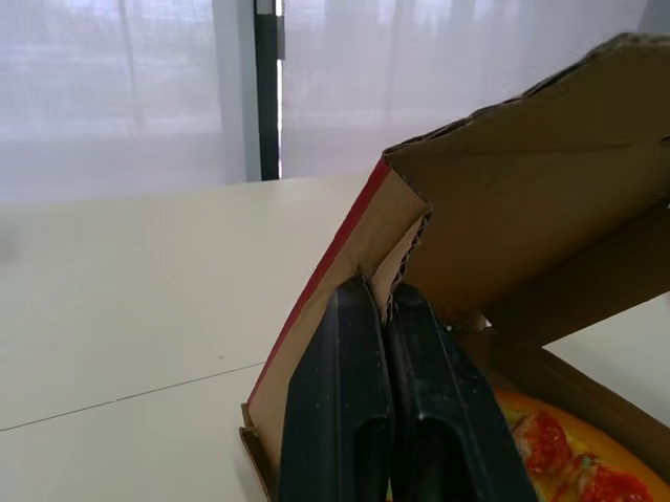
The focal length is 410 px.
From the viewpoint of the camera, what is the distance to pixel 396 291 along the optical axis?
8.1 cm

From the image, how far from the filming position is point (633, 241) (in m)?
0.22

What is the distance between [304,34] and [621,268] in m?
0.67

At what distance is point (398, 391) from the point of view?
6.3 cm

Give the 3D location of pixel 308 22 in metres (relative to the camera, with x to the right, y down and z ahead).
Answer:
(-0.046, -0.400, 0.718)

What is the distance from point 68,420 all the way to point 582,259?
33.3cm

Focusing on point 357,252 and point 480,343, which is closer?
point 357,252

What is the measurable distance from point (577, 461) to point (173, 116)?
2.359 ft

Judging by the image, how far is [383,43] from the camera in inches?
30.65

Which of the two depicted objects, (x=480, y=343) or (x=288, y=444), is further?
(x=480, y=343)

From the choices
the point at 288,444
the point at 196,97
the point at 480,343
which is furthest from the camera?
the point at 196,97

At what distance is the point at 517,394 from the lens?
10.01 inches

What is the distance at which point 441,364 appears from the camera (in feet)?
0.22

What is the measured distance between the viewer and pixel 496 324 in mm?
289

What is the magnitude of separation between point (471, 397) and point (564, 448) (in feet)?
0.64

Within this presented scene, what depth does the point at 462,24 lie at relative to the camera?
80.5cm

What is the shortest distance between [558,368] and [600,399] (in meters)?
0.03

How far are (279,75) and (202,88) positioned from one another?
133mm

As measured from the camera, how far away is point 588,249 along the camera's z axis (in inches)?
9.30

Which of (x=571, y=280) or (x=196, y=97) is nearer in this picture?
(x=571, y=280)

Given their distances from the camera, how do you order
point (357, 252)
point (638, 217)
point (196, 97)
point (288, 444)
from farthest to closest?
point (196, 97) → point (638, 217) → point (357, 252) → point (288, 444)

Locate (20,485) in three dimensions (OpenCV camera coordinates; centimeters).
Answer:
(-17.1, 12.8, 22.3)

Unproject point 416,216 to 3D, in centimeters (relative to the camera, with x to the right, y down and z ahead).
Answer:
(1.6, -0.7, 8.1)
